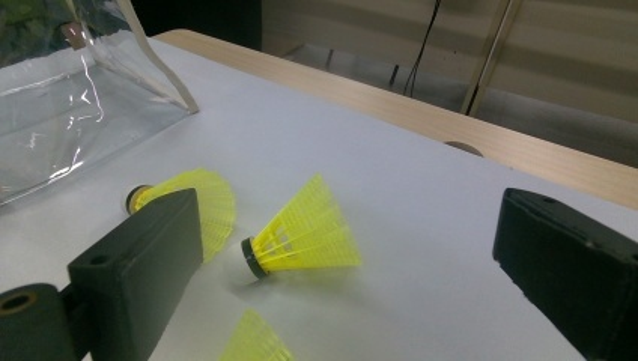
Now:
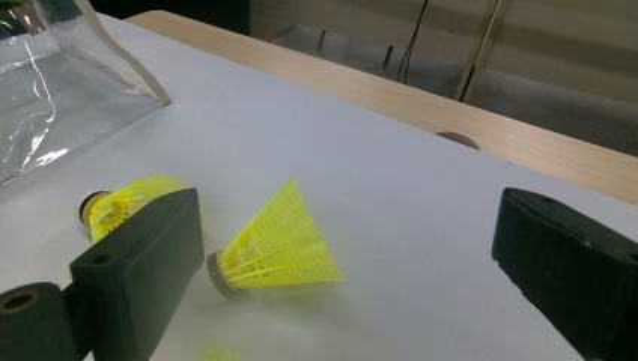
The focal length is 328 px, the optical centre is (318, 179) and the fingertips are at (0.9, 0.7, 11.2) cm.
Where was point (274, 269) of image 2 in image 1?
[302, 251]
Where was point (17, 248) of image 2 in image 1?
[70, 234]
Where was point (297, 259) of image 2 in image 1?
[322, 242]
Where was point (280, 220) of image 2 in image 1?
[308, 208]
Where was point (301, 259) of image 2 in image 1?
[326, 242]
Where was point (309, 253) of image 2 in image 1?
[333, 237]
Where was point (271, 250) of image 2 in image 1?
[299, 235]
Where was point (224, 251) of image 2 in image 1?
[257, 237]
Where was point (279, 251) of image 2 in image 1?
[306, 235]
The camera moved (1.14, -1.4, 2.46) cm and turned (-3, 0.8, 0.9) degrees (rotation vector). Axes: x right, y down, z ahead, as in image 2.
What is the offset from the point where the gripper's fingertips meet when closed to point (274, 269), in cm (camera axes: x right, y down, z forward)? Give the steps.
Match in image 1: (302, 251)
Lens distortion: small
Corrected for the turn = (302, 251) rotated by (3, -0.8, -0.9) degrees = (299, 234)
Parallax in y = 234 - 269 = -35 px
Pixels from centre = 234 - 179 = 55 px
Depth = (focal length * move down - pixels from centre * move ahead) / parallax = (328 * (-1.4) - 55 * 2.46) / (-35) = (-459.2 - 135.3) / (-35) = -594.5 / (-35) = 17.0 cm
Right of the camera = (x - centre x) * depth / focal length = (274 - 318) * 17.0 / 328 = -2.3 cm
Down from the camera = (y - centre y) * depth / focal length = (269 - 179) * 17.0 / 328 = 4.7 cm
Offset = (right, down, depth) - fingertips = (-2.3, 4.7, 17.0) - (0.9, 0.7, 11.2) = (-3.2, 4.0, 5.8) cm
If I closed now, would that point be between the fingertips? no
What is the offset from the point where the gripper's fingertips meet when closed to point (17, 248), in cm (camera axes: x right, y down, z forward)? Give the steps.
Match in image 1: (70, 234)
Lens distortion: small
Corrected for the turn = (70, 234) rotated by (3, -0.8, -0.9) degrees = (65, 221)
Parallax in x = 65 - 17 = 48 px
Pixels from centre = 65 - 318 = -253 px
Depth = (focal length * move right - pixels from centre * move ahead) / parallax = (328 * 1.14 - (-253) * 2.46) / 48 = (373.92 - (-622.38)) / 48 = 996.3 / 48 = 20.8 cm
Right of the camera ~ -19.3 cm
Down from the camera ~ 4.4 cm
Offset = (right, down, depth) - fingertips = (-19.3, 4.4, 20.8) - (0.9, 0.7, 11.2) = (-20.2, 3.7, 9.6) cm
If I closed now, would that point be between the fingertips? no
